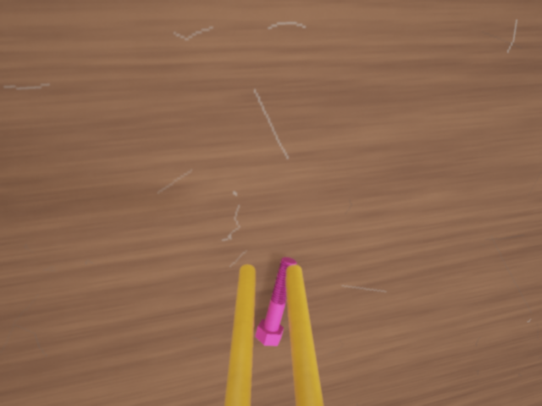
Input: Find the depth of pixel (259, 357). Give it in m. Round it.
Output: It's about 0.19 m away.
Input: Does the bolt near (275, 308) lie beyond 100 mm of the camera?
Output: Yes
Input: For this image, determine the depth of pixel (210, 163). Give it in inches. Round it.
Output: 6 in or so.
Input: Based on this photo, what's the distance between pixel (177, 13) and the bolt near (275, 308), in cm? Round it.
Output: Close to 14 cm.
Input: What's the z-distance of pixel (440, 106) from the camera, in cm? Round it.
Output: 17 cm or so.
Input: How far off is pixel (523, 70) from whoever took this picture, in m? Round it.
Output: The depth is 0.18 m.
